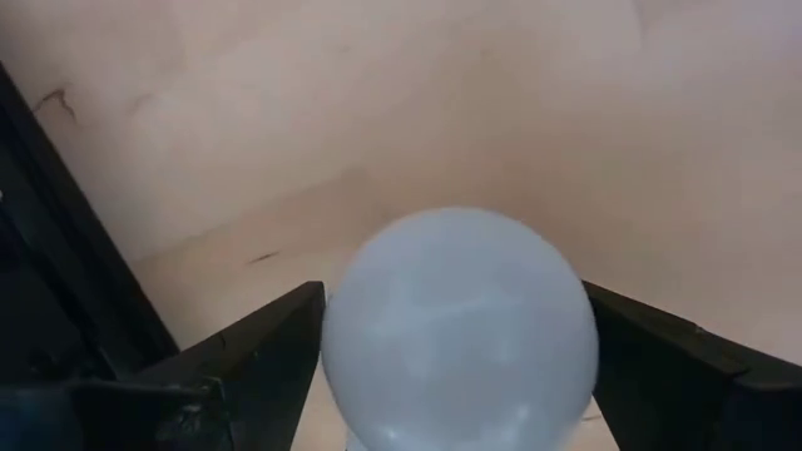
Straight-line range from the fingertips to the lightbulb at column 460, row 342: 35 millimeters.
